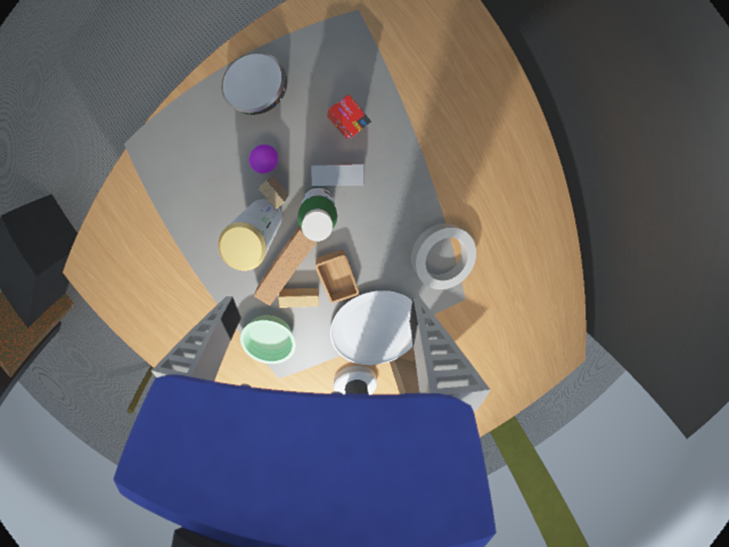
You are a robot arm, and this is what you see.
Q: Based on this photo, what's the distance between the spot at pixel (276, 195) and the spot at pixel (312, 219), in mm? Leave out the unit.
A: 91
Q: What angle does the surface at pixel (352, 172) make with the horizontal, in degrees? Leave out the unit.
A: 0
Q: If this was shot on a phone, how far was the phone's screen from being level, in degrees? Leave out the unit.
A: 28
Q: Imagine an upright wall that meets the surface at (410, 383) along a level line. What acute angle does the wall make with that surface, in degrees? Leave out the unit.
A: 0
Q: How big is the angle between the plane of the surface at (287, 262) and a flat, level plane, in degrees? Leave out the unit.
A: 0
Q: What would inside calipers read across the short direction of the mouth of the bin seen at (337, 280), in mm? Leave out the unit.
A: 42
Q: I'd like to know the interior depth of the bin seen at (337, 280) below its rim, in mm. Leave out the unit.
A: 21
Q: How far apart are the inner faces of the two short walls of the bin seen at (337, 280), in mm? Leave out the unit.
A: 65
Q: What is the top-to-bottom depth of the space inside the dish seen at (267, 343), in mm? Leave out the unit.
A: 24
